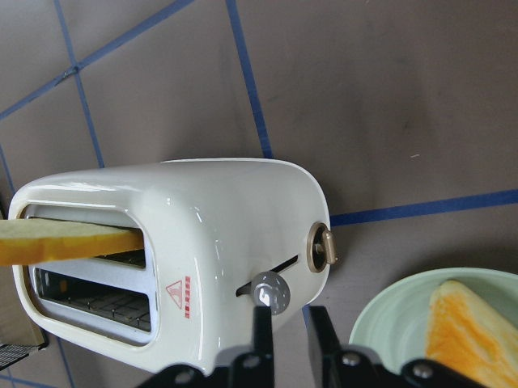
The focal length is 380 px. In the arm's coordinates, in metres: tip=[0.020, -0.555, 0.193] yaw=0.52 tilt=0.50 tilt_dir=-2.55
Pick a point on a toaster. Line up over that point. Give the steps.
Toaster: at (227, 225)
Going straight down, the gripper lands at: (378, 234)
Gap right in the image ≈ -0.051 m
Gap up in the image ≈ 0.033 m
Image right, in the arm's axes = (cos(yaw), sin(yaw)) = (cos(0.52), sin(0.52)) = (0.868, 0.497)
Image up, in the arm's axes = (-sin(yaw), cos(yaw)) = (-0.497, 0.868)
Move = gap right × image right + gap up × image up = -0.051 × (0.868, 0.497) + 0.033 × (-0.497, 0.868) = (-0.061, 0.003) m
Target = tip + move = (0.020, -0.555) + (-0.061, 0.003) = (-0.041, -0.552) m
Distance to move = √((-0.061)² + 0.003²) = 0.061 m
Lined up already (within 0.02 m)? 0.061 ≥ 0.02, so no
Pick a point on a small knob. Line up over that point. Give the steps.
Small knob: at (270, 288)
Going straight down, the gripper lands at: (378, 234)
Gap right in the image ≈ -0.028 m
Gap up in the image ≈ 0.000 m
Image right, in the arm's axes = (cos(yaw), sin(yaw)) = (cos(0.52), sin(0.52)) = (0.868, 0.497)
Image up, in the arm's axes = (-sin(yaw), cos(yaw)) = (-0.497, 0.868)
Move = gap right × image right + gap up × image up = -0.028 × (0.868, 0.497) + 0.000 × (-0.497, 0.868) = (-0.024, -0.014) m
Target = tip + move = (0.020, -0.555) + (-0.024, -0.014) = (-0.004, -0.569) m
Distance to move = √((-0.024)² + (-0.014)²) = 0.028 m
Lined up already (within 0.02 m)? 0.028 ≥ 0.02, so no
